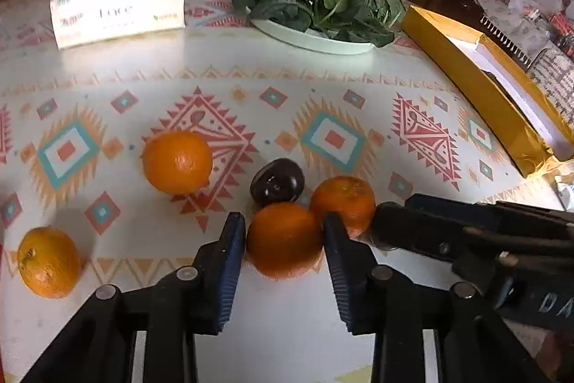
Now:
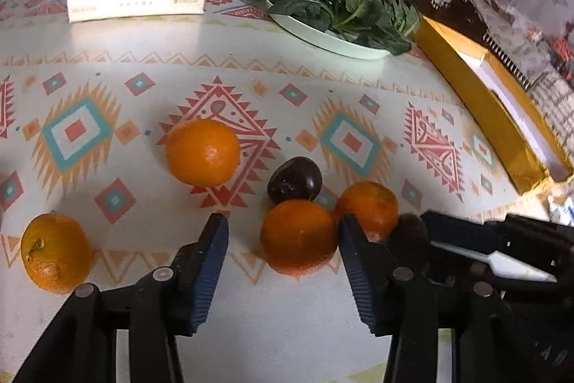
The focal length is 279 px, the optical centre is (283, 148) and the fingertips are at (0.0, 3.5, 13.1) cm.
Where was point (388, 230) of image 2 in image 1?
[365, 224]
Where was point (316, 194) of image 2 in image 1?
[298, 194]
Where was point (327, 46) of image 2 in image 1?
[309, 46]
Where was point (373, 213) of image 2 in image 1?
[344, 209]
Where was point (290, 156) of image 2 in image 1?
[270, 158]
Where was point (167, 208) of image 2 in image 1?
[149, 217]
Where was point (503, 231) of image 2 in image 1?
[497, 214]
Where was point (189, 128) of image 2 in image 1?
[162, 140]
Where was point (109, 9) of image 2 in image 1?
[93, 33]
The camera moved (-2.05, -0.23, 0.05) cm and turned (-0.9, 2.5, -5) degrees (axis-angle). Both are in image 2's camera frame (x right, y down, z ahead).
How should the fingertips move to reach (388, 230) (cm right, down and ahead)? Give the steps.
Match in image 1: (365, 224)
Lens distortion: too large to triangulate
Depth by eye ≈ 12.6 cm
Right of the camera ≈ 5.2 cm
Down from the camera ≈ 4.0 cm
From the fingertips = (right, down, depth) − fingertips = (5.2, 4.0, 12.6) − (0.0, 3.5, 13.1) = (5.2, 0.5, -0.5) cm
Would the fingertips close on that exact spot? no
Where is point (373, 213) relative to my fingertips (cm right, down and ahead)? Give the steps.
Match in image 1: (344, 209)
Lens distortion: small
Corrected for the turn = (344, 209) rotated by (0.9, -2.5, 5) degrees = (326, 208)
Parallax in x = 326 − 373 = -47 px
Pixels from centre = 326 − 283 = 43 px
Depth = (focal length × move right − pixels from centre × move ahead) / parallax = (279 × (-2.05) − 43 × 0.05) / (-47) = (-571.95 − 2.15) / (-47) = -574.1 / (-47) = 12.2 cm
Right of the camera ≈ 4.2 cm
Down from the camera ≈ 3.0 cm
From the fingertips = (right, down, depth) − fingertips = (4.2, 3.0, 12.2) − (0.0, 3.5, 13.1) = (4.2, -0.5, -0.9) cm
Would the fingertips close on that exact spot? maybe
